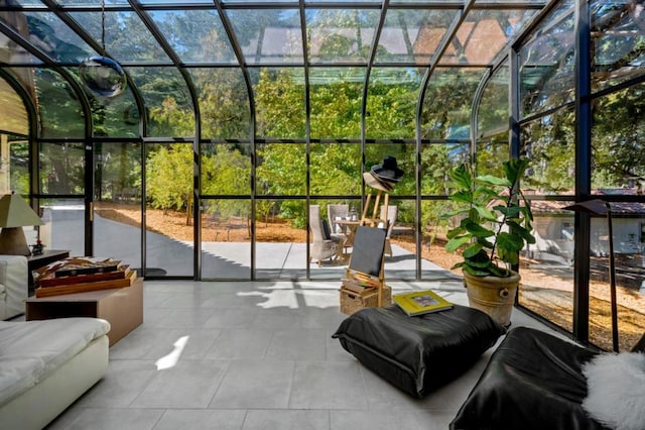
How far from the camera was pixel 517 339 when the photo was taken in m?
2.20

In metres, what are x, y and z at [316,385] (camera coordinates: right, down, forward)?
(-0.04, 1.33, 2.46)

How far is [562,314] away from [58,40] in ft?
25.0

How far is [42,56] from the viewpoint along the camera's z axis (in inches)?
184

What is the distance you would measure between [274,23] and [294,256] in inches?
145

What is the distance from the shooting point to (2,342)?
6.55 ft

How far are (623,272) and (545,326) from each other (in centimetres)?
115

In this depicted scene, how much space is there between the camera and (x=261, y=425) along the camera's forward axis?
2010 millimetres

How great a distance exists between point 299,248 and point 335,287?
1002mm

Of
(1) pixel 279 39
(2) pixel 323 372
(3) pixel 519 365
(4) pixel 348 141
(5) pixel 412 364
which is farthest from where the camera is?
(4) pixel 348 141

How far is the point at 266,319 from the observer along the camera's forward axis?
3818mm

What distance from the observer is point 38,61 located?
4832mm

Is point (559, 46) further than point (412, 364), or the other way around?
point (559, 46)

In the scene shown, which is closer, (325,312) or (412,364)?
(412,364)

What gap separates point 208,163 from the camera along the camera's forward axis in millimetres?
5590

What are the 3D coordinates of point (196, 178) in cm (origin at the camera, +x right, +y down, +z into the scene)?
(-223, -65, 555)

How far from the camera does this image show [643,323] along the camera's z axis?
279cm

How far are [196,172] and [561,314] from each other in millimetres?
5696

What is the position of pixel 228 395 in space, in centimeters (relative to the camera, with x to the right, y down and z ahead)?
(-69, 133, 232)

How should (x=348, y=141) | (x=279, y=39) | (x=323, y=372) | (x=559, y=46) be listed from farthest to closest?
(x=348, y=141), (x=279, y=39), (x=559, y=46), (x=323, y=372)

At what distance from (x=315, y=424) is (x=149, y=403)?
1196 millimetres

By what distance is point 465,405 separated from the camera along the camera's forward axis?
1601 millimetres

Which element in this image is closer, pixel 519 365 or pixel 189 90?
pixel 519 365
